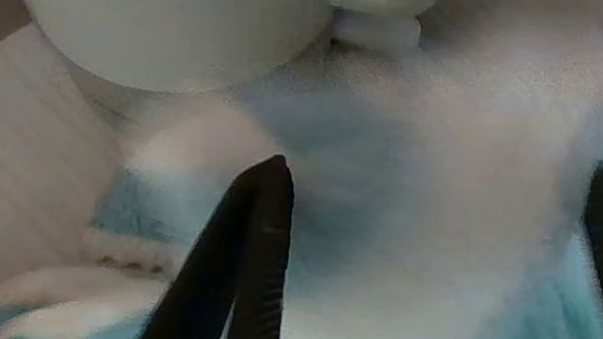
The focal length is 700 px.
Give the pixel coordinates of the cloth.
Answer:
(426, 284)

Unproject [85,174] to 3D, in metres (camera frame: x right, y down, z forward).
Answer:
(-0.103, 0.003, 0.349)

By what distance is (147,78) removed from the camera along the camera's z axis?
0.990ft

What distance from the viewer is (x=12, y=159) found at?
1.168ft

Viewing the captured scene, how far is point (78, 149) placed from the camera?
0.356 m

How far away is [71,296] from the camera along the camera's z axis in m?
0.255

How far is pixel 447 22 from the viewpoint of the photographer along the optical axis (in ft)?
1.052

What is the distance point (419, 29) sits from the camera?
321mm

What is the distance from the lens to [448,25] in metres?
0.322

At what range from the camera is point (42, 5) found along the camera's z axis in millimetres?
287
